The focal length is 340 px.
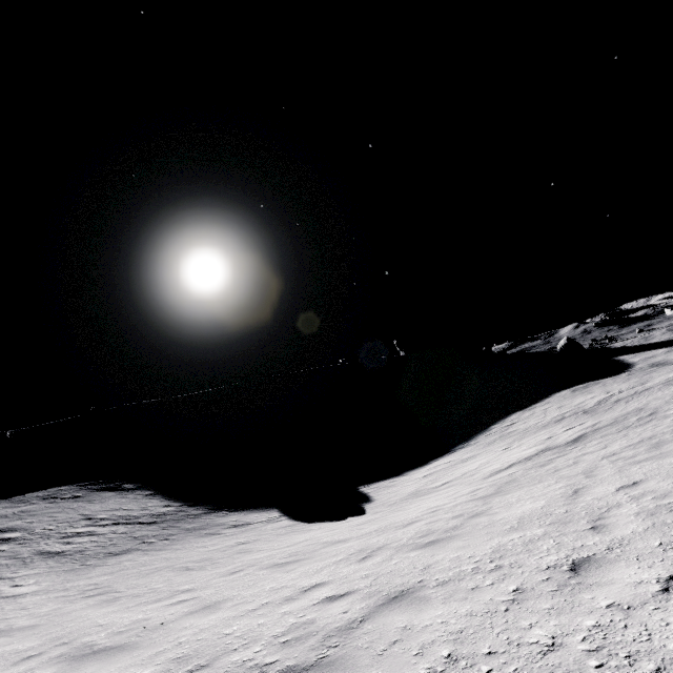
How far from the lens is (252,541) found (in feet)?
43.9

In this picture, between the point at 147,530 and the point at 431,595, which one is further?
the point at 147,530

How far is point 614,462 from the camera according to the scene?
881 cm

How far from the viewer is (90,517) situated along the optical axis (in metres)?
22.4

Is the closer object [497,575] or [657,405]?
[497,575]

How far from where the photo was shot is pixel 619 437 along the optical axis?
11.9 m

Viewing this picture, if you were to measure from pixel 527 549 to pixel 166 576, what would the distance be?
10212mm

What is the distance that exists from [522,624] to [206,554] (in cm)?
1240

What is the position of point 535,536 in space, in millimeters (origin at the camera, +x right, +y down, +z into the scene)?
(3107, 3123, 5246)

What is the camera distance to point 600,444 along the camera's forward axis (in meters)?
12.1

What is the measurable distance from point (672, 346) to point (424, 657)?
57.0 meters

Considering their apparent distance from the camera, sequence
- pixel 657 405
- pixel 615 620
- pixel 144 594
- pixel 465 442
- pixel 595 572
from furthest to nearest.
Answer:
pixel 465 442
pixel 657 405
pixel 144 594
pixel 595 572
pixel 615 620

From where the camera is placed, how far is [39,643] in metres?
6.18

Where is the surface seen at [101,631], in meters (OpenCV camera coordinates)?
(-4.29, 5.39, 6.14)

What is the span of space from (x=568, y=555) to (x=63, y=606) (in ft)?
37.6

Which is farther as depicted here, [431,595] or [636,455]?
[636,455]

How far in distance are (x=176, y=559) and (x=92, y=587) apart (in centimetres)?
265

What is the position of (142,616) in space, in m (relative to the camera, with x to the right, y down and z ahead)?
(-3.76, 5.43, 6.52)

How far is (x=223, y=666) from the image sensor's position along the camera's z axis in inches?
148

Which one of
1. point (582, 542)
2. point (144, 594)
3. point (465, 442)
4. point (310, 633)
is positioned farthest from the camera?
point (465, 442)

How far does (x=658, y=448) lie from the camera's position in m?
8.59

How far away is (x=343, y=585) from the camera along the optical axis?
5.53 m

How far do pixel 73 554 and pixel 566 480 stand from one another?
19994 mm
